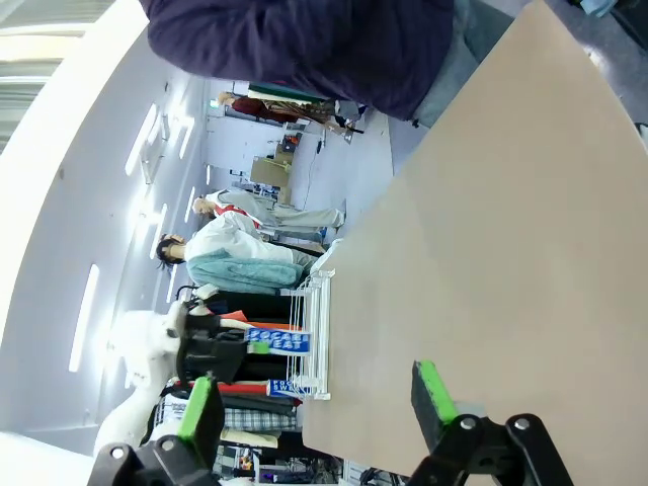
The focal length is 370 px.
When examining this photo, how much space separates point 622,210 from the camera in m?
0.286

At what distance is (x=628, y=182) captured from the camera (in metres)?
0.277

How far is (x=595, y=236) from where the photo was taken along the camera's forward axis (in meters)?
0.327

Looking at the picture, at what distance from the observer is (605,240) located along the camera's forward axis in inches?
12.18

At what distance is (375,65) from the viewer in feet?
2.278

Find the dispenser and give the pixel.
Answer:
(316, 328)

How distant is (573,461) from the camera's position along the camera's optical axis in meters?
0.282

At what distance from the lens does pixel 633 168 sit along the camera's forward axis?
0.269 metres

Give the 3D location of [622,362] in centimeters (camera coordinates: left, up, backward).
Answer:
(-29.2, -10.4, -25.7)

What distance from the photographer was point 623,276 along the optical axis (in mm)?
277

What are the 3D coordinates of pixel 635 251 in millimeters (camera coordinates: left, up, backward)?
(-307, 3, -263)

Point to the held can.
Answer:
[275, 341]
